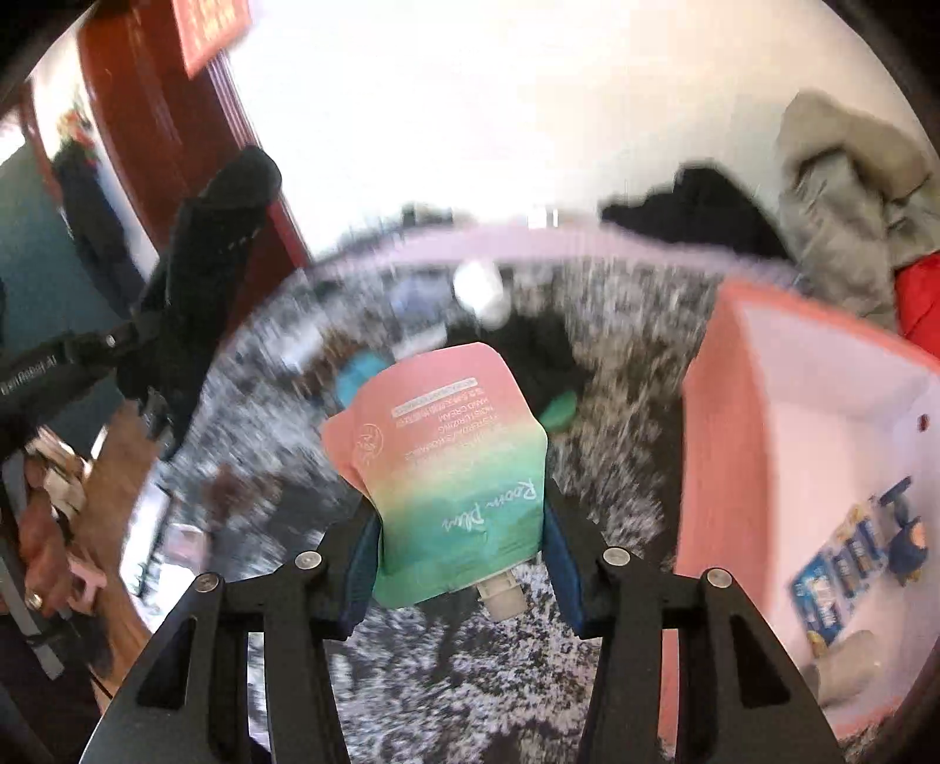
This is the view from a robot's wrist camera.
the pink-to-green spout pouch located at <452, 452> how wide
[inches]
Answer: The width across the pink-to-green spout pouch located at <452, 452> works out to 2.2 in.
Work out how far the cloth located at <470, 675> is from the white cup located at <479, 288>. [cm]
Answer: The distance separating the cloth located at <470, 675> and the white cup located at <479, 288> is roughly 37.8 cm.
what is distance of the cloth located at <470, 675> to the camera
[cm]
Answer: Seen from the camera, the cloth located at <470, 675> lies at a depth of 19.1 cm.
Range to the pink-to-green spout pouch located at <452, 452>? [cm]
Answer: The distance from the camera to the pink-to-green spout pouch located at <452, 452> is 9.9 cm.
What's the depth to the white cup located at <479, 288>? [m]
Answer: The distance from the camera to the white cup located at <479, 288> is 0.403 m.
